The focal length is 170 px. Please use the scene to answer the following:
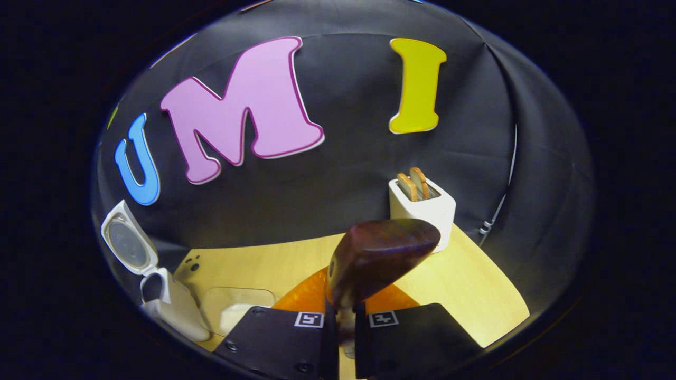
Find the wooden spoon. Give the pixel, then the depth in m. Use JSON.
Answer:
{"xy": [380, 253], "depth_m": 0.050}

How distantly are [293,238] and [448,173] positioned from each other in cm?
56.0

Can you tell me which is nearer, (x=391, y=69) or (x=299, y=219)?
(x=391, y=69)

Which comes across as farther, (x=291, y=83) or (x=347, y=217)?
(x=347, y=217)

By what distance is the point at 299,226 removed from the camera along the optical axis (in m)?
0.509

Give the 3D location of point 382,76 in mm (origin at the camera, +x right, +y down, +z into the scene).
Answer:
(92, -289, 273)

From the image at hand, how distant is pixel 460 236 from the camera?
1.320 ft

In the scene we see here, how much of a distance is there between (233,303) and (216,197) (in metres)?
0.327

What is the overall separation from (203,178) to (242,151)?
135 millimetres

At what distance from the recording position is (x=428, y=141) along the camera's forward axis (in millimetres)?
412

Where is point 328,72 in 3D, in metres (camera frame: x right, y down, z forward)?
(-0.021, -0.272, 0.250)

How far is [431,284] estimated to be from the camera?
296mm

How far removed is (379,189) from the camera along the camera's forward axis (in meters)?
0.482

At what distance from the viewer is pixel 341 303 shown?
7.1cm

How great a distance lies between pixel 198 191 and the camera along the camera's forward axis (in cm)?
33.9

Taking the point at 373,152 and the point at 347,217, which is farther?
the point at 347,217

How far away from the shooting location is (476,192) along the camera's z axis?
45.6 cm

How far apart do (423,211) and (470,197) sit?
0.329 m
